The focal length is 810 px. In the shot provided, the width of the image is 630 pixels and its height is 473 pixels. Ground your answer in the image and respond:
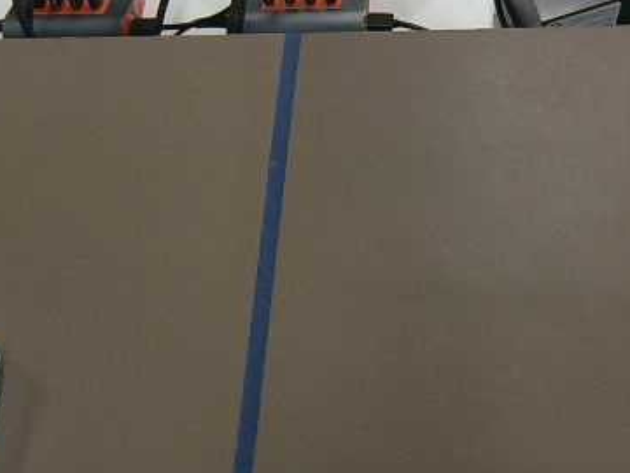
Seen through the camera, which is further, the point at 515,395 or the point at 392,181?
the point at 392,181

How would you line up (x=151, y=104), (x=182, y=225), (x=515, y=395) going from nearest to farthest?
(x=515, y=395) < (x=182, y=225) < (x=151, y=104)

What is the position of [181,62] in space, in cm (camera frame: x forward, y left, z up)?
(49.1, 7.9, 10.3)

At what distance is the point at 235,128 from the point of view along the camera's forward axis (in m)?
0.470

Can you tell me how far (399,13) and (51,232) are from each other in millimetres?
291

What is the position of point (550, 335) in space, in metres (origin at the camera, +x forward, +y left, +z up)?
(0.396, -0.118, -0.050)

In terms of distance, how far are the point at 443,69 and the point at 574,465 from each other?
8.87 inches

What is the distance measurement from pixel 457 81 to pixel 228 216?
5.86 inches

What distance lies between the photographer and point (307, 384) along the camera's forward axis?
1.355 ft

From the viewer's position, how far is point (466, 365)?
400 millimetres

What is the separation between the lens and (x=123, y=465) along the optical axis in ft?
1.374

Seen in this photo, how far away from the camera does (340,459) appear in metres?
0.397

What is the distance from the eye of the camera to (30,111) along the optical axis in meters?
0.500

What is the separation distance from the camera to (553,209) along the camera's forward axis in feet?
1.368

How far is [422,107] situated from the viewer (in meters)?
0.451

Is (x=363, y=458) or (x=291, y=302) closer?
(x=363, y=458)

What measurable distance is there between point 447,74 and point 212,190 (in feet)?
0.483

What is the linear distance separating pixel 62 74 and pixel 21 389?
0.188 m

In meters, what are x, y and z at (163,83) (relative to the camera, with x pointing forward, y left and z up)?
(0.489, 0.088, 0.090)

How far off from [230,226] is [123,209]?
0.063m

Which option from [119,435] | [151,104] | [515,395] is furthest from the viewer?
[151,104]

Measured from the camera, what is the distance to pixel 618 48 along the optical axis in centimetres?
43.9

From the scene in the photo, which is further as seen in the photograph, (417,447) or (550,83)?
(550,83)
